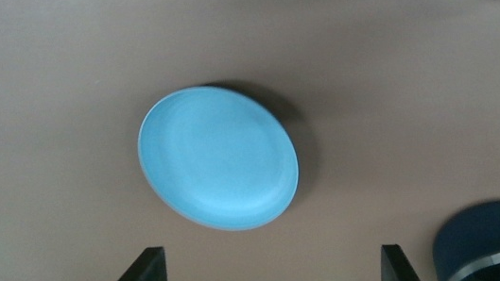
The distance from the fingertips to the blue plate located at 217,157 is 31.1cm.
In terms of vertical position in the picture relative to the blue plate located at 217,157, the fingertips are further down.
